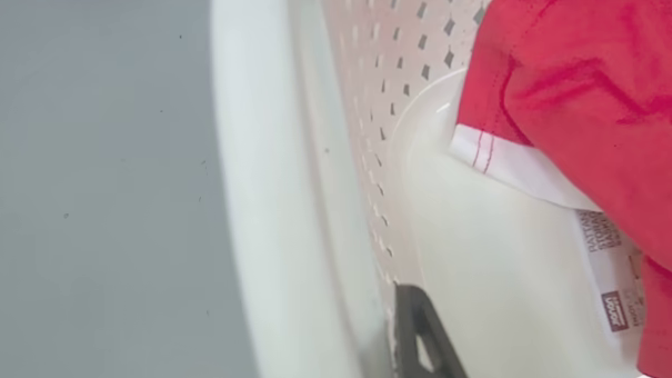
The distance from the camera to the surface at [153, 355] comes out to 370 mm.
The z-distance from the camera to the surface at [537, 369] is 192 mm.
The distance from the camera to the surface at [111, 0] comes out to 471 mm.
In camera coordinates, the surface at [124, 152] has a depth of 432 mm.
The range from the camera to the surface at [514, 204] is 206 mm.
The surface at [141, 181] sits 423 mm from the camera.
